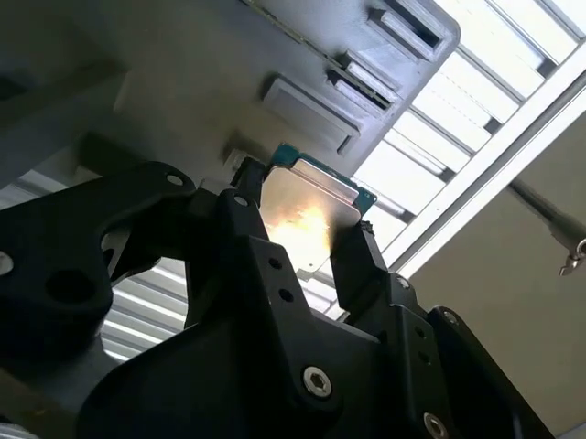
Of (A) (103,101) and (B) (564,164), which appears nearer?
(A) (103,101)

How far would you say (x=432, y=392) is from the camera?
74mm

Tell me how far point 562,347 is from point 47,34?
2.092 metres

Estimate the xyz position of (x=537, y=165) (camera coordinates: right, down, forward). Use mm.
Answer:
(788, -173, 1150)

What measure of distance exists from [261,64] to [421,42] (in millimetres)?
83

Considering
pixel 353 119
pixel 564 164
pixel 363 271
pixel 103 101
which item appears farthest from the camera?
pixel 564 164

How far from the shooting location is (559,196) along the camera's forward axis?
1.211 metres

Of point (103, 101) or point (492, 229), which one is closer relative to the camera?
point (103, 101)

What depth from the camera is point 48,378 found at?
5.6 centimetres

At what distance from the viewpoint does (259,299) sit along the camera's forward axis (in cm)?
7.4

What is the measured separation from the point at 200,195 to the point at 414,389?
7.9 cm

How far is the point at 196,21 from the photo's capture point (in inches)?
7.34

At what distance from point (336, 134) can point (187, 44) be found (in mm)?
95

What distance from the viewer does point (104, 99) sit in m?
0.188

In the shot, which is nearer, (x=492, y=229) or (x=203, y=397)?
(x=203, y=397)

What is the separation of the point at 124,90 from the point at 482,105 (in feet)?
0.698

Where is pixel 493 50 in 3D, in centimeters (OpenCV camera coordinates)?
(11.4, -9.6, 20.4)

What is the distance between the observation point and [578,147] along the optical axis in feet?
3.690

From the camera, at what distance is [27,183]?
239 mm

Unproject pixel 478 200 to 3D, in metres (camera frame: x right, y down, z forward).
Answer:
(0.132, -0.013, 0.255)

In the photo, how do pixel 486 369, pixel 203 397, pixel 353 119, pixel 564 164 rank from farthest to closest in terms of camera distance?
pixel 564 164 > pixel 353 119 > pixel 486 369 > pixel 203 397

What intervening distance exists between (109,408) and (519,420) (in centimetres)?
8.5

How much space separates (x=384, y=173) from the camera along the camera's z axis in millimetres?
243
